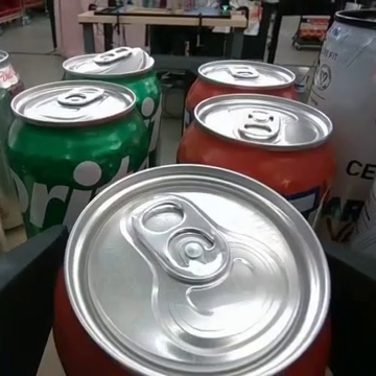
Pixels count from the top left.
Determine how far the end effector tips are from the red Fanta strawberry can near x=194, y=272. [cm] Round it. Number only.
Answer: 3
